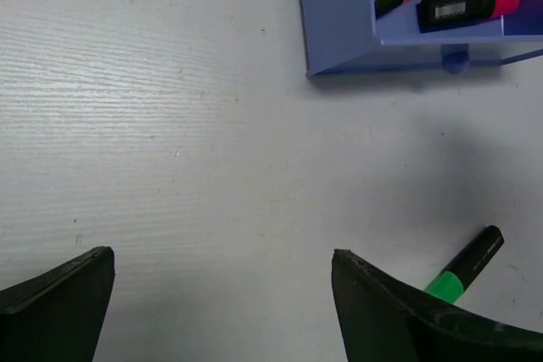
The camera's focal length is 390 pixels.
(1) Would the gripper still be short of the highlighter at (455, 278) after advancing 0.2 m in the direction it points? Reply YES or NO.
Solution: NO
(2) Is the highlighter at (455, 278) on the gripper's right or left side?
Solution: The answer is right.
